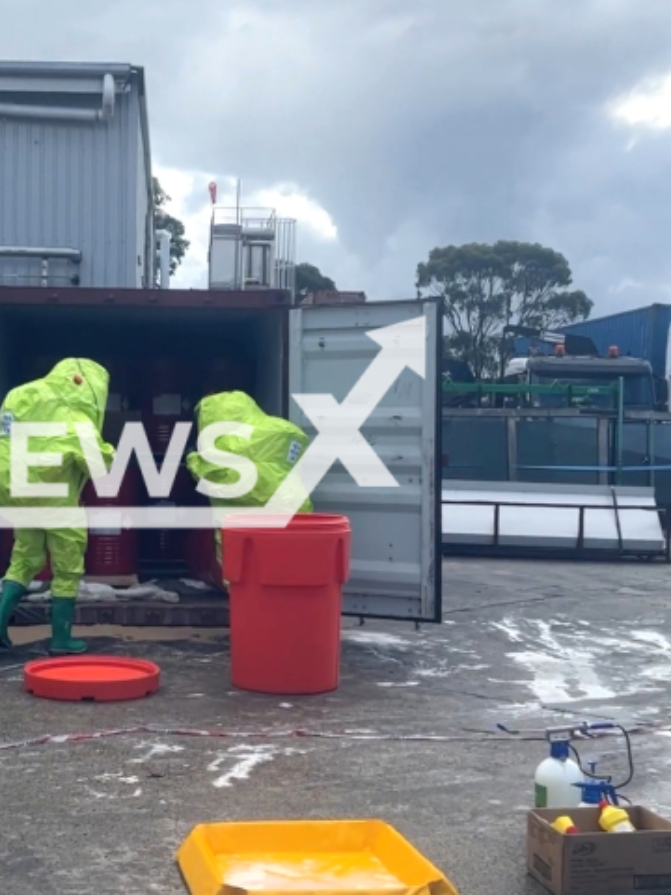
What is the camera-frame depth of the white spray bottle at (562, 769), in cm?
462.5
